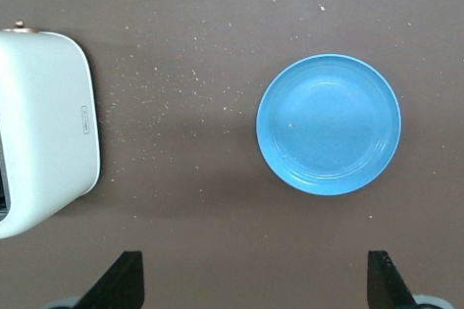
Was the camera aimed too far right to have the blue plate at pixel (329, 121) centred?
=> No
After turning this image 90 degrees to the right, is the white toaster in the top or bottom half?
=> Top
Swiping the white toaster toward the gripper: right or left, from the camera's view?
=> Right
